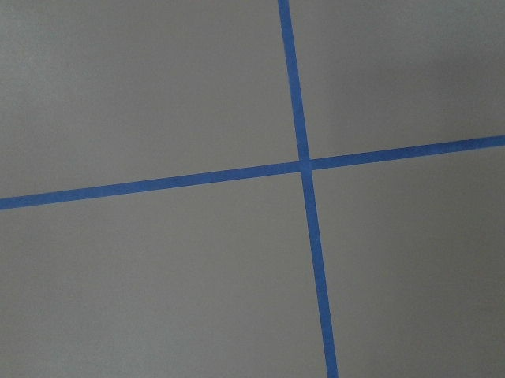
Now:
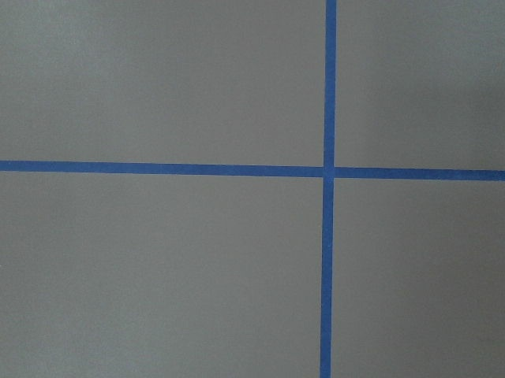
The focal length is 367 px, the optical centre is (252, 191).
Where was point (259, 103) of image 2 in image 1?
[224, 106]
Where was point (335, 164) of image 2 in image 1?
[311, 157]
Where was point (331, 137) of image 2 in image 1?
[303, 130]
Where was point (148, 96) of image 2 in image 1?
[109, 115]
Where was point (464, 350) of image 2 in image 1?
[464, 321]
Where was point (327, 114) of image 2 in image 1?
[295, 107]
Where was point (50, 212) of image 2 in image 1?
[26, 249]
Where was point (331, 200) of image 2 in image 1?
[311, 193]
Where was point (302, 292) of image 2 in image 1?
[297, 290]
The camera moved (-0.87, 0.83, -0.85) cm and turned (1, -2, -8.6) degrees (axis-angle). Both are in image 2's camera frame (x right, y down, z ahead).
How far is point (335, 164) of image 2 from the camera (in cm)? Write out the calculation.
Same point in image 1: (311, 157)
Lens distortion: small
With the camera's turn undone = (311, 157) rotated by (-1, 2, 8.6) degrees = (328, 173)
Disparity in y = 173 - 164 = 9 px, too small to triangulate
Estimated depth: about 34.4 cm
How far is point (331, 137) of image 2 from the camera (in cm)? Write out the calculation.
Same point in image 1: (303, 130)
Lens distortion: small
With the camera's turn undone = (303, 130) rotated by (-1, 2, 8.6) degrees = (324, 145)
Disparity in y = 145 - 137 = 8 px, too small to triangulate
Estimated depth: about 34.4 cm
